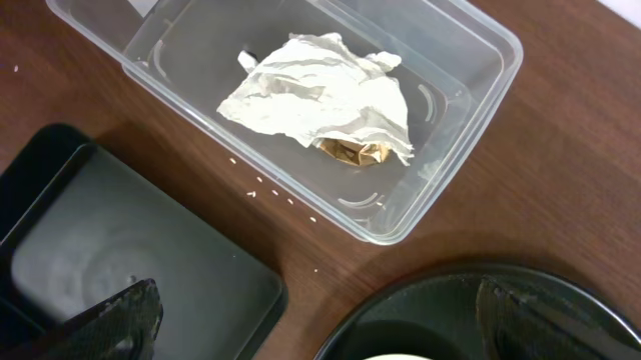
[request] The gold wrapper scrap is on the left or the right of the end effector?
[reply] Right
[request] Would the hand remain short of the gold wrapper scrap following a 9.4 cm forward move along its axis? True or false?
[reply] True
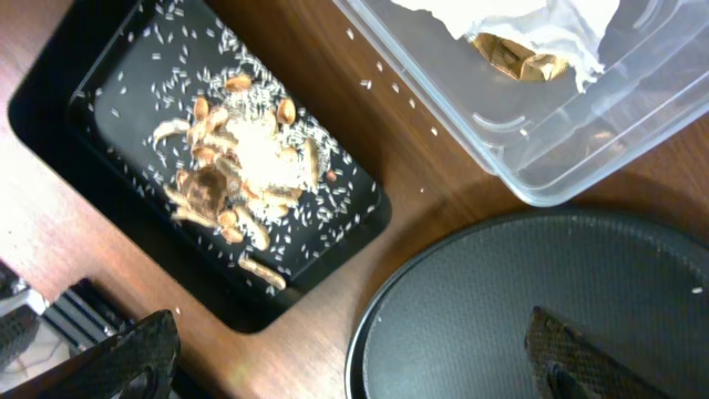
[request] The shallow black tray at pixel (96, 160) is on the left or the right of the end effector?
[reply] Left
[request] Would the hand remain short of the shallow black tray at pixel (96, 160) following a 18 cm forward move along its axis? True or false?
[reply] True
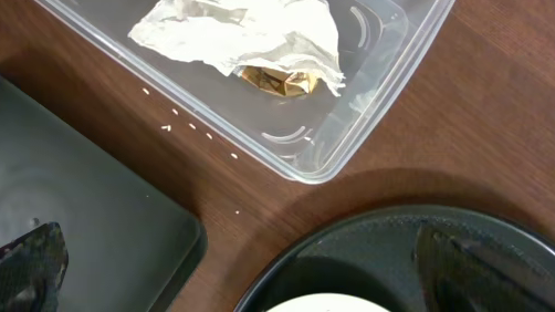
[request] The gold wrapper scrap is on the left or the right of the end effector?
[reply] Right
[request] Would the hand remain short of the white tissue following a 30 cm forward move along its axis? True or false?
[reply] False
